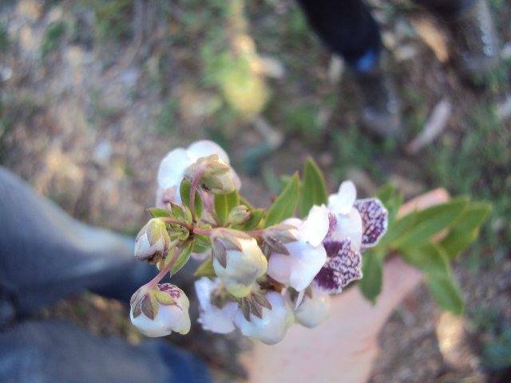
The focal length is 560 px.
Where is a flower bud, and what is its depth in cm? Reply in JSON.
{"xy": [237, 260], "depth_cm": 17.5}
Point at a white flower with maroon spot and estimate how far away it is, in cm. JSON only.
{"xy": [349, 237], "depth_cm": 20.0}
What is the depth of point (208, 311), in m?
0.211
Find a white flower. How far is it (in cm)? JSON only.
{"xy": [302, 250], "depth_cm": 18.7}
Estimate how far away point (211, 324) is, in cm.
21.3
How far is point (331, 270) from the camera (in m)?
0.200
